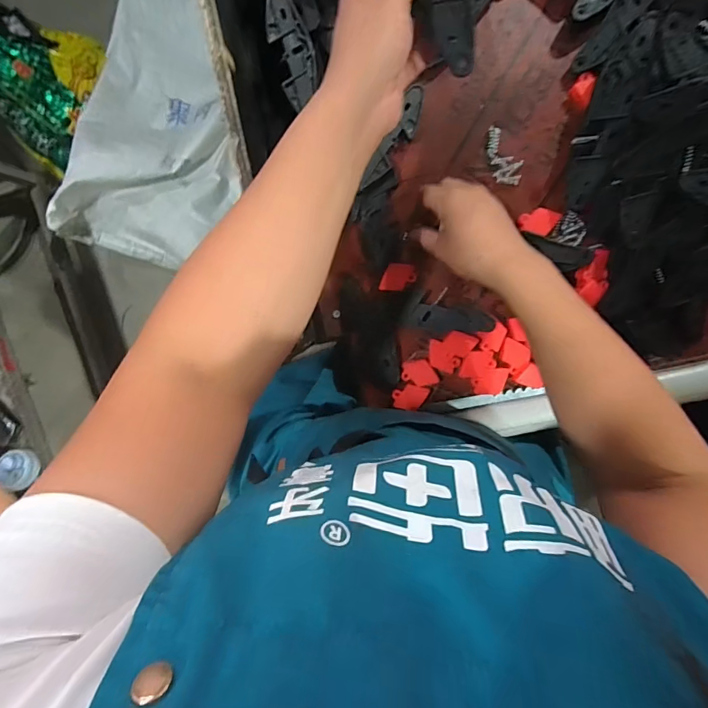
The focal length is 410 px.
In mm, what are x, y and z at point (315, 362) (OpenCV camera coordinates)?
(-49, 11, 525)

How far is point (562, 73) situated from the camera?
43.2 centimetres

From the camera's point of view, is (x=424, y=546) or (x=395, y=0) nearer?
(x=424, y=546)

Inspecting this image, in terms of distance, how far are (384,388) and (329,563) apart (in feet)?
1.01

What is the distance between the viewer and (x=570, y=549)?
0.19 m

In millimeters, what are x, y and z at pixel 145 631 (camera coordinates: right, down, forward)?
(-75, 100, 150)

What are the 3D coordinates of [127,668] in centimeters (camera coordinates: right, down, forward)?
(-7.6, 10.5, 13.8)

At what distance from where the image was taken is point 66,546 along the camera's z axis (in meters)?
0.17

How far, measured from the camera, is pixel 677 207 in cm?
39.5

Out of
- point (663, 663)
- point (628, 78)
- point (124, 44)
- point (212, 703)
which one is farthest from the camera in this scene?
point (124, 44)

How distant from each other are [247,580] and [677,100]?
50.2 centimetres

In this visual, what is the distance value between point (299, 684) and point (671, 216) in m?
0.48

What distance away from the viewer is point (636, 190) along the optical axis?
1.317 ft

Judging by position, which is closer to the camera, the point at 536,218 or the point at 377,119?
the point at 377,119

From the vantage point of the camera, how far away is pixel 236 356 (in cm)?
26.3

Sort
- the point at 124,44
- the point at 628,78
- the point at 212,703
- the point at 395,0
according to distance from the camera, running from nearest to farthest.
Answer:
the point at 212,703
the point at 395,0
the point at 628,78
the point at 124,44

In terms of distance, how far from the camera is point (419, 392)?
46.9cm

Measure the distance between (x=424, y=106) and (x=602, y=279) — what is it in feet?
0.88

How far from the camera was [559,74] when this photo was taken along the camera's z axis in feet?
1.42

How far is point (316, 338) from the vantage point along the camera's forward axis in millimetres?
490

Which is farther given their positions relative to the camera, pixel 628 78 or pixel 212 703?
pixel 628 78

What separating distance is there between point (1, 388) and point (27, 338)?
459 mm

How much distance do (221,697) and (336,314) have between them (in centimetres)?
37.8
